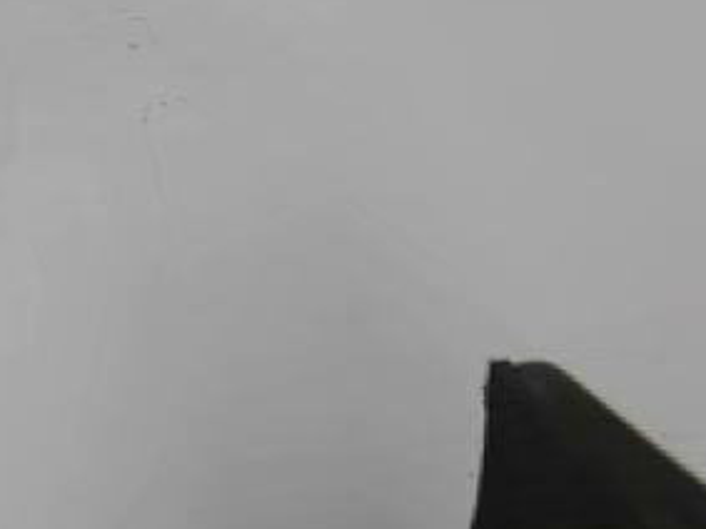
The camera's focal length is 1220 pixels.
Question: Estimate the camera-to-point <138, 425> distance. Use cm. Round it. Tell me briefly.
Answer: Point <138, 425> lies at roughly 38 cm from the camera.

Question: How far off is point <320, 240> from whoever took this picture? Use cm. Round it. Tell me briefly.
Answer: The z-distance from the camera to point <320, 240> is 43 cm.

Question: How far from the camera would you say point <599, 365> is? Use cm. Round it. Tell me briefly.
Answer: Point <599, 365> has a depth from the camera of 42 cm.

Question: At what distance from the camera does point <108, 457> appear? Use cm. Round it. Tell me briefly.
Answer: Point <108, 457> has a depth from the camera of 38 cm.

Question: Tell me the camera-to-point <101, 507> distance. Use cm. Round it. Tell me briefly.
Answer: The depth of point <101, 507> is 37 cm.

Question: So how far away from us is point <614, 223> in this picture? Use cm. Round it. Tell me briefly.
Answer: The camera sees point <614, 223> at a depth of 45 cm.

